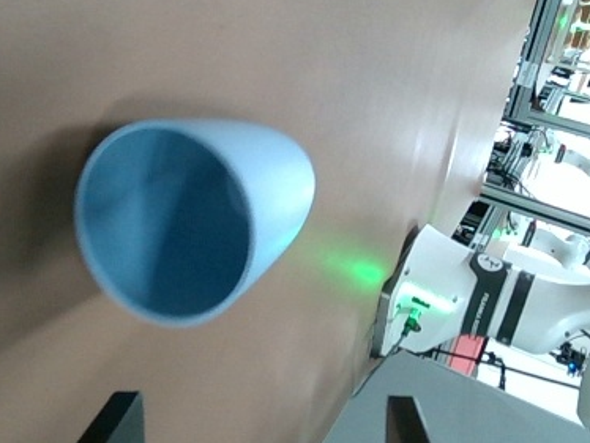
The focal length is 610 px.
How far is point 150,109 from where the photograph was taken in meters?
0.26

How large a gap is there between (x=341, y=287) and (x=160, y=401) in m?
0.33

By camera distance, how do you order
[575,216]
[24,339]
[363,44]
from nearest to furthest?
[24,339]
[363,44]
[575,216]

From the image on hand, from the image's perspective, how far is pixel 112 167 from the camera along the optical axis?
0.727ft

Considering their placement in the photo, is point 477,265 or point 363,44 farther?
point 477,265

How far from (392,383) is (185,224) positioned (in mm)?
982

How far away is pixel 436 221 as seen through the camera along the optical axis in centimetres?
109.6

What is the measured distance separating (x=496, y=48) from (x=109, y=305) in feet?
3.13

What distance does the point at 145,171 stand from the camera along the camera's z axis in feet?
0.78

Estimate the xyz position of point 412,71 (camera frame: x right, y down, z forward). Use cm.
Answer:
(12.0, -15.3, 61.9)

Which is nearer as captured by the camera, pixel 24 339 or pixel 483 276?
pixel 24 339

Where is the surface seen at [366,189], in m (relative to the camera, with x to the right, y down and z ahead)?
(0.072, -0.032, 0.614)

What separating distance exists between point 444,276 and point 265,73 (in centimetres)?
60.3

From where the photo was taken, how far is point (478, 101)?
1.07 m

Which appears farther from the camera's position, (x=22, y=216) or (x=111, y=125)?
(x=111, y=125)

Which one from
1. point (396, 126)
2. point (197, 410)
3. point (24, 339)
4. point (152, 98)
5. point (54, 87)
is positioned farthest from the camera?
point (396, 126)

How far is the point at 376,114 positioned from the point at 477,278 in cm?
40.0

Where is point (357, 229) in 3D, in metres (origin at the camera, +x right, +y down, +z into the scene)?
(0.064, 0.008, 0.632)

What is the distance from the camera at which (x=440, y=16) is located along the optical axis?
0.65 metres

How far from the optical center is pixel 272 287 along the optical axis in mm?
467

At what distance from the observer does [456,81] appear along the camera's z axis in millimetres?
835

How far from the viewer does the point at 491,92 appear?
1172 mm

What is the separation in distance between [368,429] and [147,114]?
82.5cm
